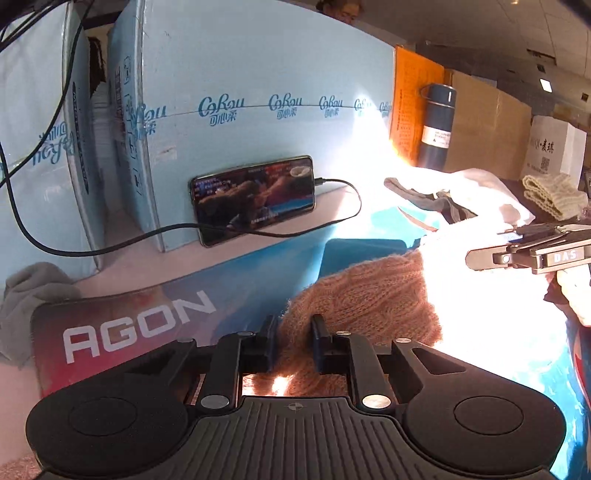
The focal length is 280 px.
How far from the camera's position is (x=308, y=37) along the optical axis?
0.862 ft

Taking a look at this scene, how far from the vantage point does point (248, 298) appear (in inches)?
8.42

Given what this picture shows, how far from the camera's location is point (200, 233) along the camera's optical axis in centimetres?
26.6

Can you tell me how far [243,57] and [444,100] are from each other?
0.445 meters

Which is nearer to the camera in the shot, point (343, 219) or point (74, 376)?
point (74, 376)

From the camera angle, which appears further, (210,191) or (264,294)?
(210,191)

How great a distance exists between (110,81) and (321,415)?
0.382 m

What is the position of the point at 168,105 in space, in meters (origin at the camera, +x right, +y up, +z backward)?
(-0.113, 0.131, -0.198)

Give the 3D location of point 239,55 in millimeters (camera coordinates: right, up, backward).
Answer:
(-57, 199, -220)

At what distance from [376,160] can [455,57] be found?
232.38 inches

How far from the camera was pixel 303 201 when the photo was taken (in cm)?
34.3

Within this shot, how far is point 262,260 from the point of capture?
0.259 meters

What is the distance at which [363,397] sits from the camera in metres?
0.062

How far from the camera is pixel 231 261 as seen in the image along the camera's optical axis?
255 mm

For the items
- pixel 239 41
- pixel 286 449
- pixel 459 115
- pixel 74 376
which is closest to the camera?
pixel 286 449

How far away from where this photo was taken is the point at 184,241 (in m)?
0.272

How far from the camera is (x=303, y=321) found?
130 millimetres

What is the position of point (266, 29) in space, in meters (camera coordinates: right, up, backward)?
(-0.032, 0.241, -0.222)

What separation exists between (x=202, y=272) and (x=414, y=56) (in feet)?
1.903

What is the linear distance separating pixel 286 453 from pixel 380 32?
565.2 cm

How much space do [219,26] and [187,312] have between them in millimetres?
261

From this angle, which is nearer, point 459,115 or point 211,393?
point 211,393

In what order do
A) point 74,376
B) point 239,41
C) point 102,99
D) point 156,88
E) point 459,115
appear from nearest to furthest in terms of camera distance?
point 74,376
point 156,88
point 239,41
point 102,99
point 459,115
